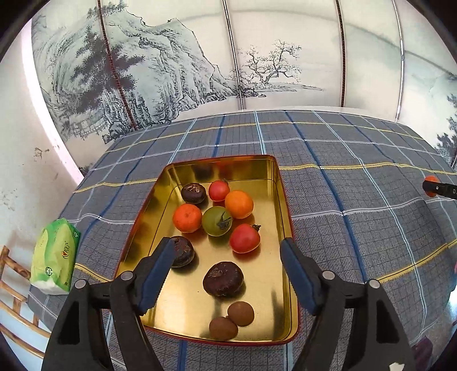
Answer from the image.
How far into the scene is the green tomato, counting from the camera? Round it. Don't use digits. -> Eight inches
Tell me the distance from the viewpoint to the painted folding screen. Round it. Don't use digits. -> Twenty-one inches
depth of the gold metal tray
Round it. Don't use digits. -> Five inches
